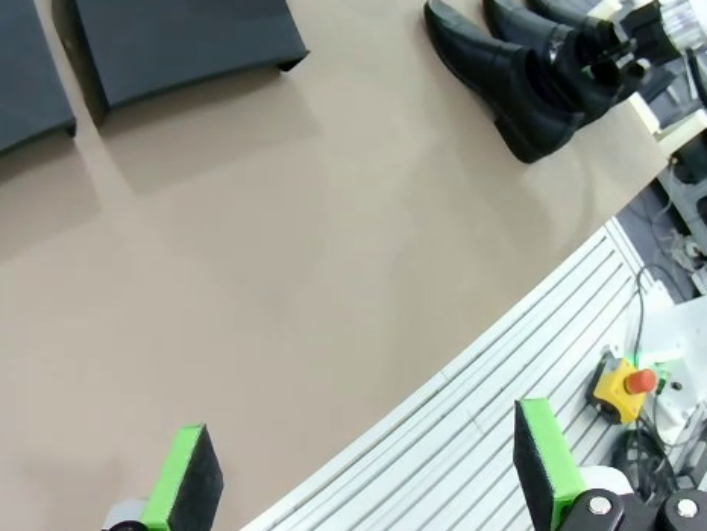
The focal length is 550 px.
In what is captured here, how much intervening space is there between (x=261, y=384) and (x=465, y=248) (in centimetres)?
28.3

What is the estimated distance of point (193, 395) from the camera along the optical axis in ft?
1.452

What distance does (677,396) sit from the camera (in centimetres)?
84.0

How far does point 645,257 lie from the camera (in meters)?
2.252

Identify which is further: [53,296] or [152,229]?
[152,229]

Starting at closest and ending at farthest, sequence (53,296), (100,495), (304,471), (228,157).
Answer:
(100,495), (53,296), (304,471), (228,157)

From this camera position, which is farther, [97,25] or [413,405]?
[413,405]

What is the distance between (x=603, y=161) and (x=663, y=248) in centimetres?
187.7

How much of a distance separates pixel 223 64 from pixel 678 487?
3.104 feet

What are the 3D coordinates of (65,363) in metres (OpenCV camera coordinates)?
(-0.235, 0.079, 0.405)

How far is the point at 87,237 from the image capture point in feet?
1.462

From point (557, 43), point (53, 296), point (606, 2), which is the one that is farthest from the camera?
point (606, 2)

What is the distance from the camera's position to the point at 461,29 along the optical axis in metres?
0.699

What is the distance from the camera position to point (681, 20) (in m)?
0.613

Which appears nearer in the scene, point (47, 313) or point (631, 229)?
point (47, 313)

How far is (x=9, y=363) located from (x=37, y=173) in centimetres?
17.2

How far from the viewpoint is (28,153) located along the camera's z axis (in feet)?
1.451

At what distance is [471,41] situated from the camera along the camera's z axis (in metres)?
0.685

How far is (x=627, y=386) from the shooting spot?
2.510 feet

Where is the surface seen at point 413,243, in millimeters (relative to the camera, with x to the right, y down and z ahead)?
(64, -24, 591)

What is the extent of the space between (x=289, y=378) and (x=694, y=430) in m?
0.850

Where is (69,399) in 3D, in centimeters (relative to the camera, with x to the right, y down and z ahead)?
(-22.9, 10.8, 39.6)

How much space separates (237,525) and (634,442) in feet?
2.217
